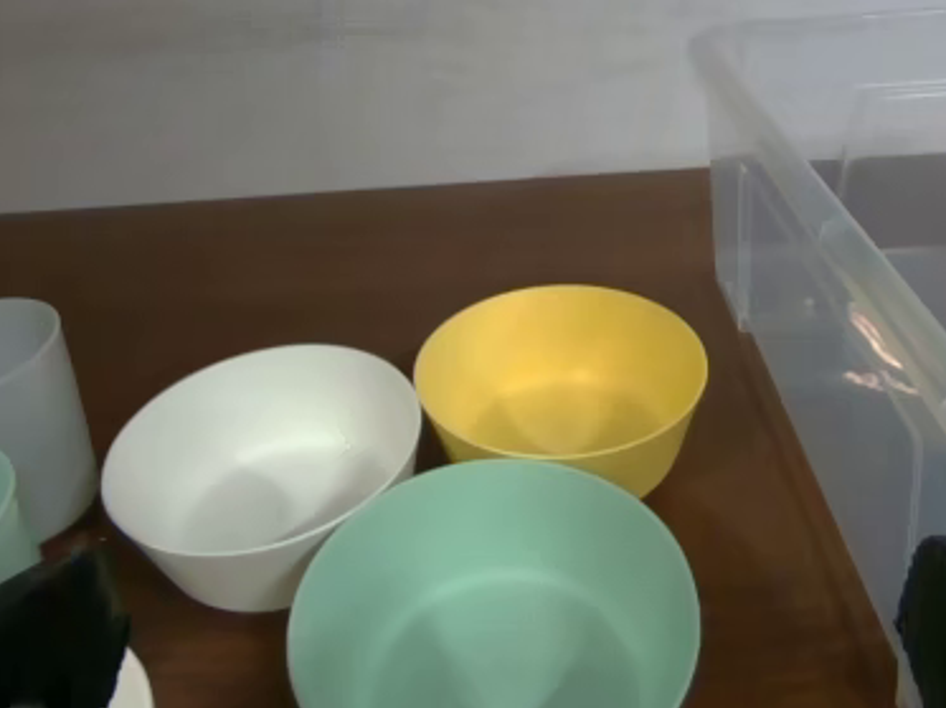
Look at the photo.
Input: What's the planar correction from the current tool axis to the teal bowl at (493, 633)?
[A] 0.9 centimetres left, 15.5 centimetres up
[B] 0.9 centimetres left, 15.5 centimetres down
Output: B
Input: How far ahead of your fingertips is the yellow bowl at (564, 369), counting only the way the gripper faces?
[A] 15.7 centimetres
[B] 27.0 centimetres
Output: B
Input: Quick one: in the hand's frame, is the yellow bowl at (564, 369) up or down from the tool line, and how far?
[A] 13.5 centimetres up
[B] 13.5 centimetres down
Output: B
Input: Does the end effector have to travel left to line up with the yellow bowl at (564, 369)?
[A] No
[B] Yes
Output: A
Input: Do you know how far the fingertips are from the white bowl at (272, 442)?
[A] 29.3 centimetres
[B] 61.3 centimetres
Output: A
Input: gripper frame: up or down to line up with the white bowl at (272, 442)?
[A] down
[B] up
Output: A
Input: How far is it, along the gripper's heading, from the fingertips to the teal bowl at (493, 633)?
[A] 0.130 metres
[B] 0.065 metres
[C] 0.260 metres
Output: A
